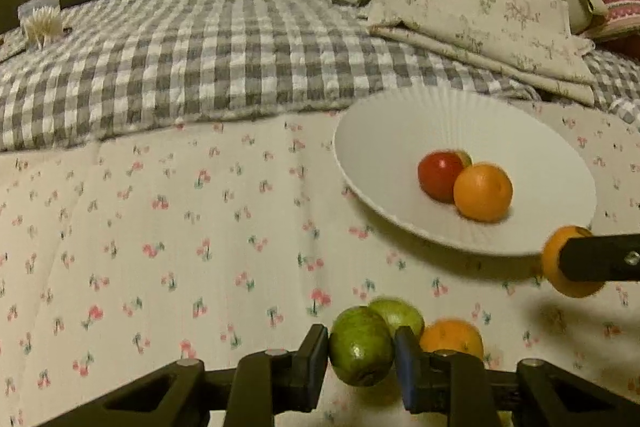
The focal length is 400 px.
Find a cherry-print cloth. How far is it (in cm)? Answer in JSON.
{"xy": [151, 254], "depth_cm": 25.9}
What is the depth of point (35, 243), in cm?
25.2
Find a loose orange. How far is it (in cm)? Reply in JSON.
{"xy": [452, 336], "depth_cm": 20.2}
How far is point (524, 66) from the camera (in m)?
0.44
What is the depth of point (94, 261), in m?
0.25
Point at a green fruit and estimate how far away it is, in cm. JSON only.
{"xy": [362, 353], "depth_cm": 14.9}
